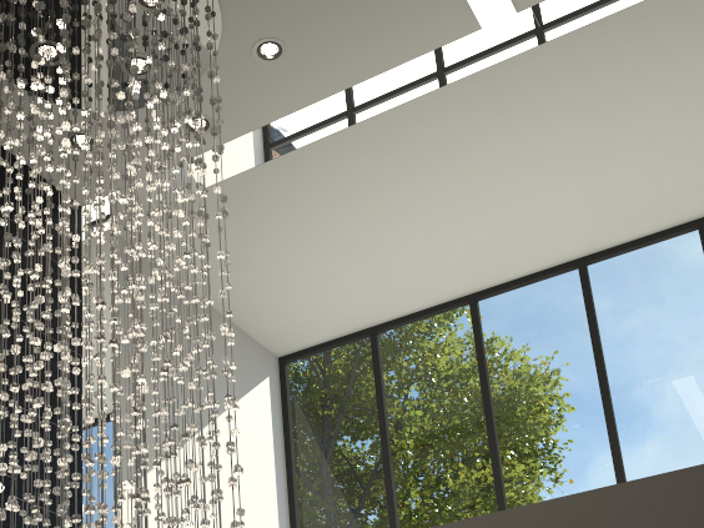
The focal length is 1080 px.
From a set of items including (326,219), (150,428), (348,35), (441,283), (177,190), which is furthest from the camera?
(441,283)

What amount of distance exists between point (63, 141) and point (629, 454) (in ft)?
15.1

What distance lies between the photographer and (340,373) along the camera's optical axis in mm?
9002

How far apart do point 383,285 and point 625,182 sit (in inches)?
75.2

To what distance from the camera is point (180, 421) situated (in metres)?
7.53

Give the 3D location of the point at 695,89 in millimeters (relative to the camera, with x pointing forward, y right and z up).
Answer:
(7003, 2045, 992)

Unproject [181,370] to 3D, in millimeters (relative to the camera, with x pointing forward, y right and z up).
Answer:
(4648, -734, -448)

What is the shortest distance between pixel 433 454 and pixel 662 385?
1.74 m

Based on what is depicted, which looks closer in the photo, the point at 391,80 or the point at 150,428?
the point at 391,80

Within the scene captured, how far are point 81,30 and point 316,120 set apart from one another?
150 cm

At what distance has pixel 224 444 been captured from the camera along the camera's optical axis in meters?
7.97

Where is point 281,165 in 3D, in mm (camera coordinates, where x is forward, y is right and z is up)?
(7187, -455, 604)

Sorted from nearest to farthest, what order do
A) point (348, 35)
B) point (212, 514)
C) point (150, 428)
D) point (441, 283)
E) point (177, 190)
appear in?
point (212, 514) → point (177, 190) → point (348, 35) → point (150, 428) → point (441, 283)

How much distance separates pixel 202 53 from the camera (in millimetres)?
6301

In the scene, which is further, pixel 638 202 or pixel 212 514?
pixel 638 202

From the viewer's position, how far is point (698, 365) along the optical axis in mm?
7672

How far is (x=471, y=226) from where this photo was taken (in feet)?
26.2

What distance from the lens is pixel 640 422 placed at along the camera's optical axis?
7657mm

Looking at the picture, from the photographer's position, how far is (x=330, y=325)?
8.95m

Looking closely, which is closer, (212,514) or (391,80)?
(212,514)

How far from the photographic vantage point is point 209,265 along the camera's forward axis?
4.94 metres

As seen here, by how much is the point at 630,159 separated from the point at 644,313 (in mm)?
1185

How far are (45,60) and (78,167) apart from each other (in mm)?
1234
